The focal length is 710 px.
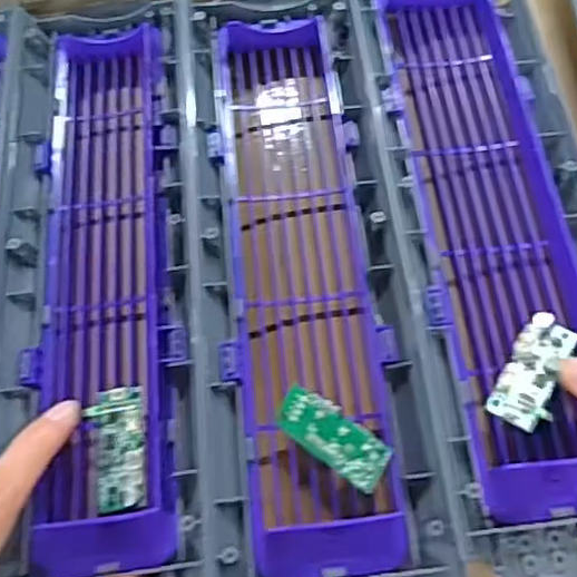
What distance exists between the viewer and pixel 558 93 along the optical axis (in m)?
0.30

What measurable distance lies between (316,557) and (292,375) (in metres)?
0.07

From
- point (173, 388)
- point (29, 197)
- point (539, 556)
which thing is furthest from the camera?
point (29, 197)

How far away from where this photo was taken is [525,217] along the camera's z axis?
0.30m

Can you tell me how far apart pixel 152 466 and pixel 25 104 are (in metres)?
0.18

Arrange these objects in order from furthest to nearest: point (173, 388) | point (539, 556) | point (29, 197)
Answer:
point (29, 197) → point (173, 388) → point (539, 556)

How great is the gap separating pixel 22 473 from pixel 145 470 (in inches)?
1.70

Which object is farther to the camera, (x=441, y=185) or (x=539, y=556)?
(x=441, y=185)

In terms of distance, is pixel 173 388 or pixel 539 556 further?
pixel 173 388

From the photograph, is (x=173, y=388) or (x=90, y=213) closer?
(x=173, y=388)

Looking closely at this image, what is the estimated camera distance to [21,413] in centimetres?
29.2

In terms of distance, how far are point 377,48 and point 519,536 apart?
21.4 centimetres

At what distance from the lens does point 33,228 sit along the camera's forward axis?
32.2 cm

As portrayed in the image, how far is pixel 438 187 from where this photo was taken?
304 mm

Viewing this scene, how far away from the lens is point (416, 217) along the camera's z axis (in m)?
0.30

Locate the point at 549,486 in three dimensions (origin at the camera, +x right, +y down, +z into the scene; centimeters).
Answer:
(9.3, 6.9, 26.4)

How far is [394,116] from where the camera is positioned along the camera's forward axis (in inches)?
12.39

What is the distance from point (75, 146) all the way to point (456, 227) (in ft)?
0.60

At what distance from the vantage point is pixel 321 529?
27.3cm

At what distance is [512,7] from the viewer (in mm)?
333

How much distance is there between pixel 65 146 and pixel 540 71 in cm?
22.8

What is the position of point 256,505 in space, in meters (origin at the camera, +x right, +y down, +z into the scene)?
(-0.011, 0.076, 0.272)

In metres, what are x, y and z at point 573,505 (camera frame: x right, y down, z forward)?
(0.101, 0.075, 0.263)
